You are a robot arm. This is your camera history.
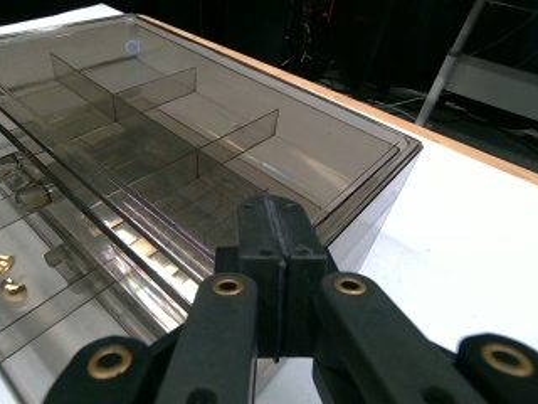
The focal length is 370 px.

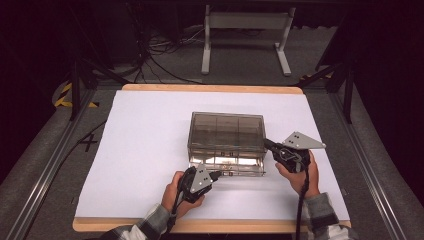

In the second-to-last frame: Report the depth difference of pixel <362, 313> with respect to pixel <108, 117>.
Approx. -15.0 centimetres
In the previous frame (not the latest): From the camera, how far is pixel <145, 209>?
Approx. 12.0 centimetres
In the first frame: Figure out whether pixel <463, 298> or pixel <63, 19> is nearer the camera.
Pixel <463, 298>
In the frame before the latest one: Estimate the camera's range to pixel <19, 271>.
Approx. 20.6 centimetres
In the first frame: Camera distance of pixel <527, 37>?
Approx. 162.0 centimetres
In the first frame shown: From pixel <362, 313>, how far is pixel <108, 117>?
Approx. 20.0 centimetres
